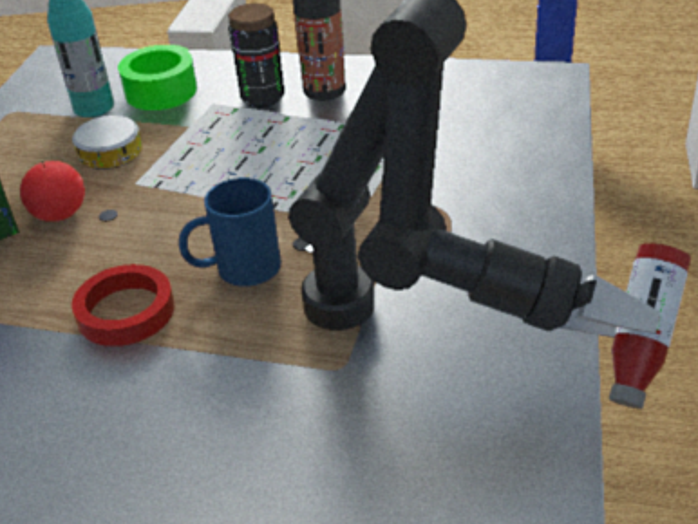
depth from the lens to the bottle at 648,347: 79 cm.
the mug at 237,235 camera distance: 98 cm.
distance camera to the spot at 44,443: 87 cm.
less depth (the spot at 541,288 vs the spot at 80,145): The spot at 541,288.
